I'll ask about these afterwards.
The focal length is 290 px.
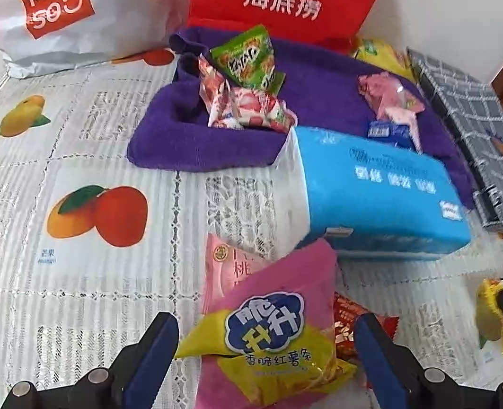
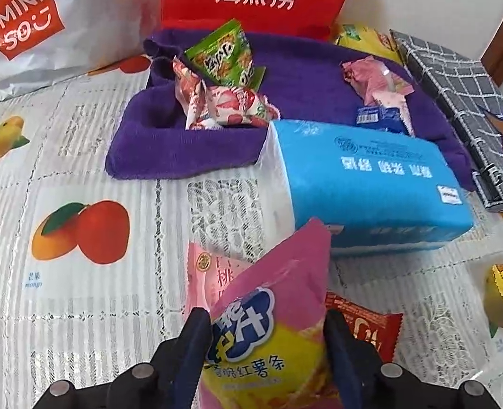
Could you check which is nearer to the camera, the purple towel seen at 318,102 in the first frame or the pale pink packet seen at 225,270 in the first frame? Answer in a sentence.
Between the purple towel seen at 318,102 in the first frame and the pale pink packet seen at 225,270 in the first frame, the lens is nearest to the pale pink packet.
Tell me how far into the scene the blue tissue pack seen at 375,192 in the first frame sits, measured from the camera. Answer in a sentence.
The camera sees the blue tissue pack seen at 375,192 in the first frame at a depth of 18.2 cm.
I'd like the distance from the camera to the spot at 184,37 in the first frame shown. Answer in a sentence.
The z-distance from the camera to the spot at 184,37 in the first frame shown is 29.3 cm.
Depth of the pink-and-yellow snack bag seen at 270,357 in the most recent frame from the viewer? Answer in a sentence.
The pink-and-yellow snack bag seen at 270,357 in the most recent frame appears at a camera distance of 9.2 cm.
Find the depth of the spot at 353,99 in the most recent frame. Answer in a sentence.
Looking through the camera, the spot at 353,99 in the most recent frame is about 32.6 cm away.
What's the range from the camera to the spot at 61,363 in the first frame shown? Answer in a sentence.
Along the camera's viewing axis, the spot at 61,363 in the first frame shown is 13.4 cm out.
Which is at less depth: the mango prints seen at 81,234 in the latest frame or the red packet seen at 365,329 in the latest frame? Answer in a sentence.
Checking the mango prints seen at 81,234 in the latest frame against the red packet seen at 365,329 in the latest frame, the one with less depth is the red packet.
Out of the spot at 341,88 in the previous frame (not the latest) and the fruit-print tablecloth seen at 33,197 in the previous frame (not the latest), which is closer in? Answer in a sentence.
Measured from the camera, the closer of the spot at 341,88 in the previous frame (not the latest) and the fruit-print tablecloth seen at 33,197 in the previous frame (not the latest) is the fruit-print tablecloth seen at 33,197 in the previous frame (not the latest).
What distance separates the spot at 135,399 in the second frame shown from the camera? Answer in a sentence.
Seen from the camera, the spot at 135,399 in the second frame shown lies at a depth of 5.9 cm.
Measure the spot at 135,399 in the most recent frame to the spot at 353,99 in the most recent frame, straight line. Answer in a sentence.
A straight line from the spot at 135,399 in the most recent frame to the spot at 353,99 in the most recent frame would be 35.7 cm long.
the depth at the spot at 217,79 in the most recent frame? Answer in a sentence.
The estimated depth of the spot at 217,79 in the most recent frame from the camera is 28.0 cm.
